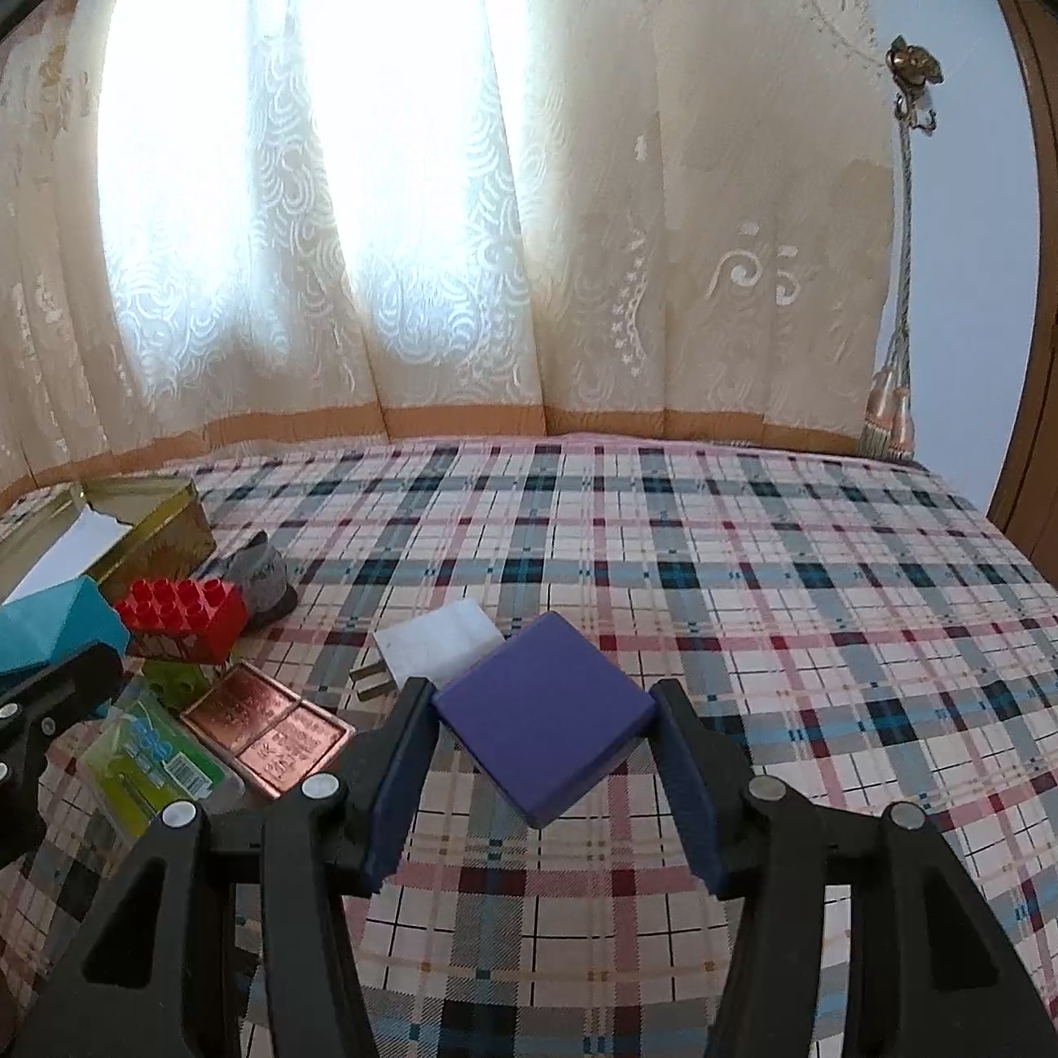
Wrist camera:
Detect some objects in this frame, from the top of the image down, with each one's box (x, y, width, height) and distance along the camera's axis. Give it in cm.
curtain tassel: [859, 366, 37, 93]; 41.2 cm
curtain tassel: [889, 387, 26, 75]; 42.3 cm
red toy brick: [115, 578, 133, 87]; 15.9 cm
green object: [142, 660, 70, 55]; 16.6 cm
copper square palette: [180, 662, 176, 135]; 15.7 cm

